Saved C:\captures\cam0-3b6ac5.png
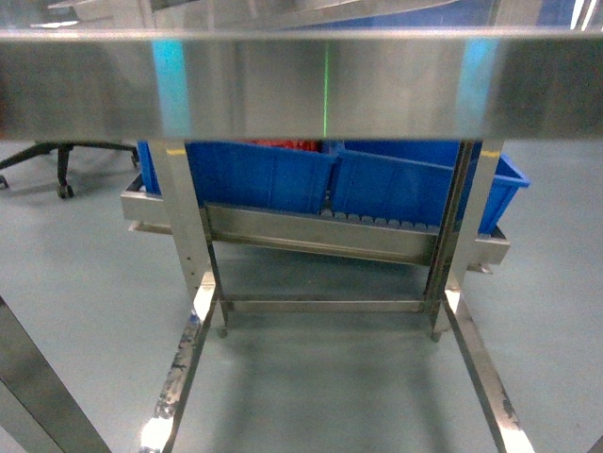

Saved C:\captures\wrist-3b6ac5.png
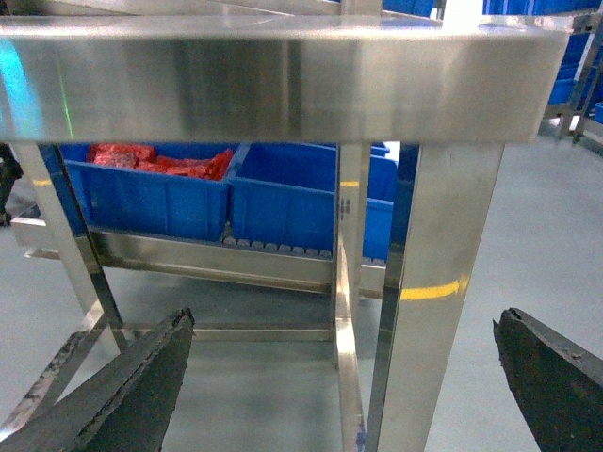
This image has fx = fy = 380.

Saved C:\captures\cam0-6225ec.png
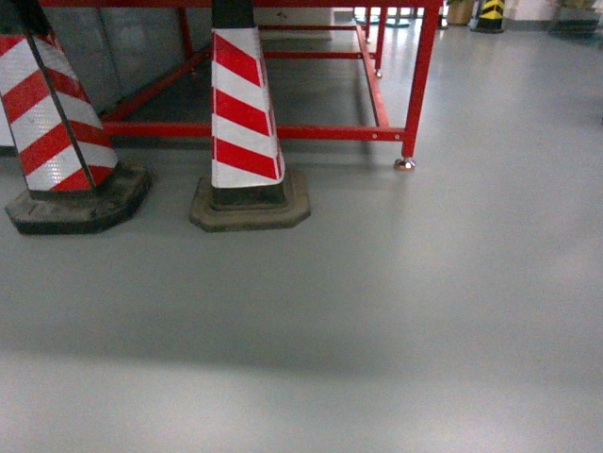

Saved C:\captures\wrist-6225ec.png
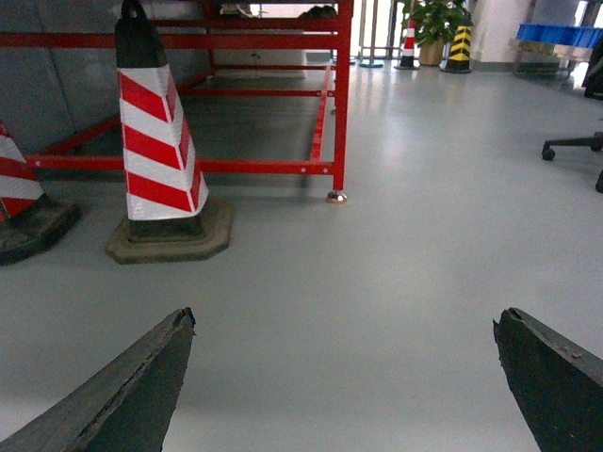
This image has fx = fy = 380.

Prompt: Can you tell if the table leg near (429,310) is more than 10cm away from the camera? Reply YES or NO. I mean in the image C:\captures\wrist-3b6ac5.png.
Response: YES

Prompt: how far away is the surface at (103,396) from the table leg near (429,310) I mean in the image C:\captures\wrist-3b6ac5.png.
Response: 17.1cm

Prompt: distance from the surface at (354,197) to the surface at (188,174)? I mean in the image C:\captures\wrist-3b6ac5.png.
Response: 50.1cm

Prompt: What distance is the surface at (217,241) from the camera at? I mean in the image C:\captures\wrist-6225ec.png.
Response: 114.1cm

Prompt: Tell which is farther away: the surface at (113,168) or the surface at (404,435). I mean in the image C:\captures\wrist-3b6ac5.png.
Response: The surface at (113,168)

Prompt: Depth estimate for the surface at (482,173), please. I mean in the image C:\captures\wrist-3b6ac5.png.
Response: 16.9cm

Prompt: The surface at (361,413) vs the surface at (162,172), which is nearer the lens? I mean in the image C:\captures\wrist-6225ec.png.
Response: The surface at (361,413)

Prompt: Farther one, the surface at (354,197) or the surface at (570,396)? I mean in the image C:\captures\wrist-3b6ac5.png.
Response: The surface at (354,197)

